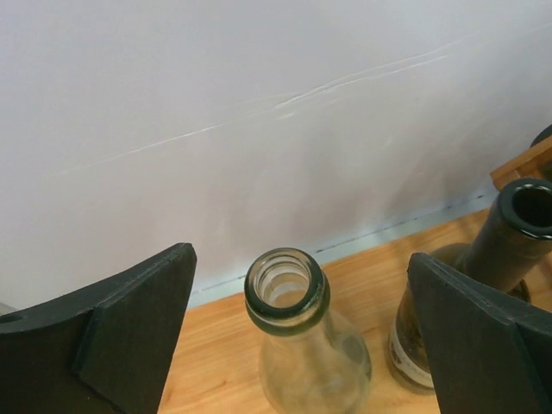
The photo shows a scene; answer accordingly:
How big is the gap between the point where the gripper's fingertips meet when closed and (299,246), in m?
0.31

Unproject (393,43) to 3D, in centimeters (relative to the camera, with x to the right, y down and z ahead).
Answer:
(8.2, -11.4, 25.5)

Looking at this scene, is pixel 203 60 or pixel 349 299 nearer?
pixel 203 60

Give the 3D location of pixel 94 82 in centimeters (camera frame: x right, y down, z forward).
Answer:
(-10.5, -7.2, 22.3)

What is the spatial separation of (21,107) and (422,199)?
1.314 ft

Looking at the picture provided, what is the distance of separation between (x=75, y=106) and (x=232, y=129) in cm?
10.1

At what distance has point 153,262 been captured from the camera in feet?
0.41

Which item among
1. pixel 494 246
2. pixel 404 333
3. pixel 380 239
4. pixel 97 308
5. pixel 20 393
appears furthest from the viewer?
pixel 380 239

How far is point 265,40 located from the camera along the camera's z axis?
23.0 centimetres

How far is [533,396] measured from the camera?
0.07 m

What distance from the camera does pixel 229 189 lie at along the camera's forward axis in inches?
13.24

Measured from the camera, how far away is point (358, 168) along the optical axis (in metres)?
0.36

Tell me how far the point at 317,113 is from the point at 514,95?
0.663 ft

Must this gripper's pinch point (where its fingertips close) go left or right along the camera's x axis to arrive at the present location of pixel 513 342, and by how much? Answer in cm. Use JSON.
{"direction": "right", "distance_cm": 3.9}

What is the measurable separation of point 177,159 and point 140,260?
14.4 centimetres

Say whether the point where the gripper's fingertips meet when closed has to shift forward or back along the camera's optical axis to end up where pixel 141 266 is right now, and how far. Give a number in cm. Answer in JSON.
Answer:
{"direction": "back", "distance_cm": 2.9}

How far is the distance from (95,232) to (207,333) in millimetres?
176

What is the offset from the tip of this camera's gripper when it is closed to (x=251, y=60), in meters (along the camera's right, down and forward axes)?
(-0.025, -0.113, 0.090)

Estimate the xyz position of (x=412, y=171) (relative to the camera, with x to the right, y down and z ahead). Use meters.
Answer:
(0.148, -0.039, 0.394)

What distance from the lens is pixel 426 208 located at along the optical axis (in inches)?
18.34

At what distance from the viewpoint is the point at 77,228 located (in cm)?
32.2

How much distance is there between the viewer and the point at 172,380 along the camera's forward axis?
16.11 inches

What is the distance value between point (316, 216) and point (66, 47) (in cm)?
27.6

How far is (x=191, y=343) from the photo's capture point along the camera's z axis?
42.8 cm

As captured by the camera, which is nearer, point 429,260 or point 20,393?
point 20,393

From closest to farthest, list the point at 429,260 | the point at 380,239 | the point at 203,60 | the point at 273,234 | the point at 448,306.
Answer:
1. the point at 448,306
2. the point at 429,260
3. the point at 203,60
4. the point at 273,234
5. the point at 380,239

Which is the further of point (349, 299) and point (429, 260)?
point (349, 299)
